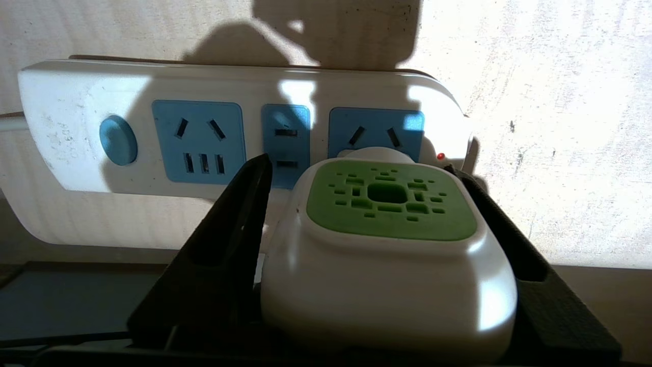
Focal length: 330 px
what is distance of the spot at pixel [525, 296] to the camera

The camera sees the spot at pixel [525, 296] at a depth of 75 millimeters.

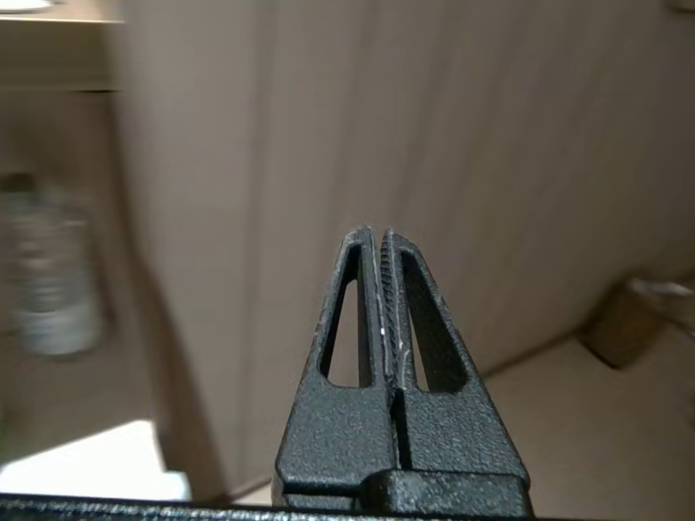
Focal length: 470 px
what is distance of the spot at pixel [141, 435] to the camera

The camera sees the spot at pixel [141, 435] at a depth of 431 millimeters.

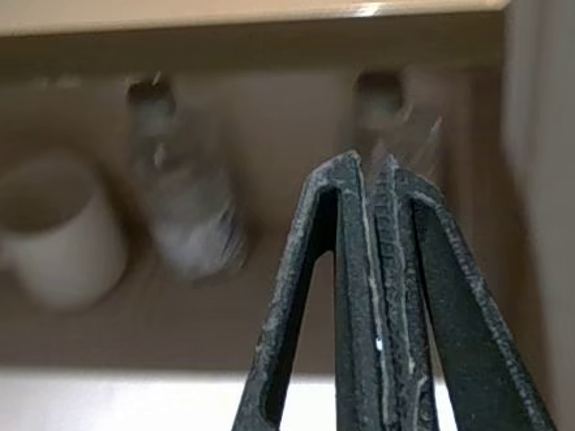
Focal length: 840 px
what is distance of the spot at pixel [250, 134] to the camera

The camera sees the spot at pixel [250, 134] at a depth of 649 millimeters.

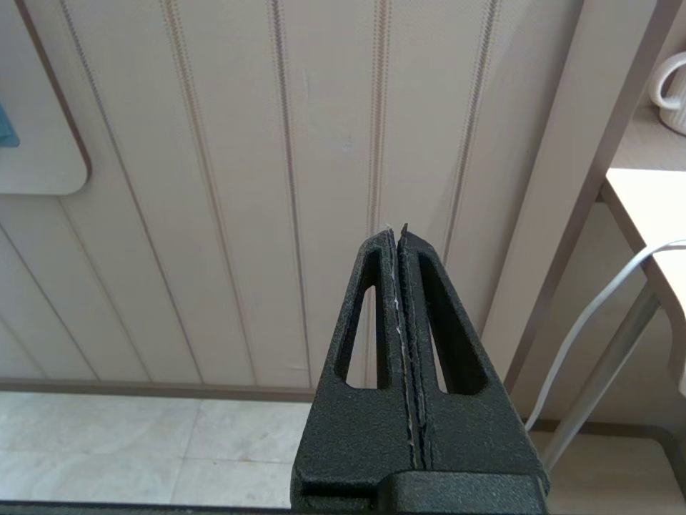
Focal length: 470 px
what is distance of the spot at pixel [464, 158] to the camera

The camera sees the spot at pixel [464, 158] at a depth of 605 millimeters.

